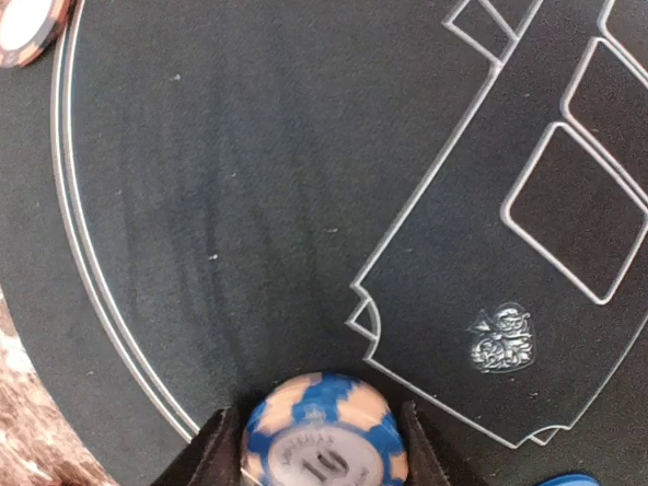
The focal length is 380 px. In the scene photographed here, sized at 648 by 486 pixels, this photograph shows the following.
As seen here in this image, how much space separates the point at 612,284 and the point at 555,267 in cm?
2.3

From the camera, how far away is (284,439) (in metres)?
0.077

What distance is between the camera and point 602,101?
0.270 ft

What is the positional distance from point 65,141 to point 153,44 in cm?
4.0

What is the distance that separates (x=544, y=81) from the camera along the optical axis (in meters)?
0.083

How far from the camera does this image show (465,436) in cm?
9.4

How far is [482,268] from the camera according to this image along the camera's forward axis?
89 millimetres

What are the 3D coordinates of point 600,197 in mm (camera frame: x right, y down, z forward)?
(78, -12, 85)

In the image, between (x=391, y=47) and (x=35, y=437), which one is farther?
(x=35, y=437)

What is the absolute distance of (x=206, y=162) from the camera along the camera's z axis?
0.298ft

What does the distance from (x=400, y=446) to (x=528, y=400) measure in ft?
0.143

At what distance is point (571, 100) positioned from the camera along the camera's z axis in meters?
0.083

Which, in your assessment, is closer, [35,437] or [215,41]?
[215,41]

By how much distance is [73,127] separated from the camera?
0.302ft

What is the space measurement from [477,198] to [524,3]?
6.0cm

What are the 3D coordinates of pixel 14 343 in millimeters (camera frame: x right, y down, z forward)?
(-116, 38, 104)

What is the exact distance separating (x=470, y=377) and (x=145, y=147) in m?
0.108

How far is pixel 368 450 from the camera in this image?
0.251ft

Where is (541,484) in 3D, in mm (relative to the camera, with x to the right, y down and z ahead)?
(74, 82, 95)

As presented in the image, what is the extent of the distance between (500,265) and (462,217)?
1.6 cm
